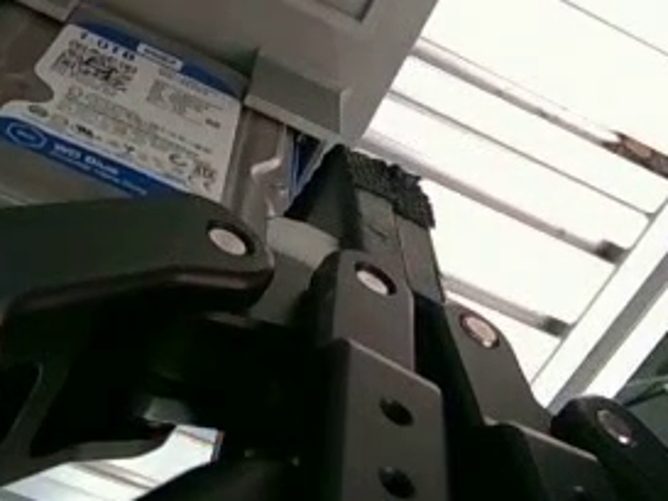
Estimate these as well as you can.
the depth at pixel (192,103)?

I'd estimate 29.5 centimetres.

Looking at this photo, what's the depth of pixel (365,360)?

Somewhere near 10.0 centimetres.

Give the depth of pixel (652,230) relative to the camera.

It's roughly 38.2 centimetres from the lens.

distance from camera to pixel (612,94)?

Roughly 35.5 centimetres from the viewpoint.

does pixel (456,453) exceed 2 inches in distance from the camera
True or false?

True.

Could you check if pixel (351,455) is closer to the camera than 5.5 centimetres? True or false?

False.

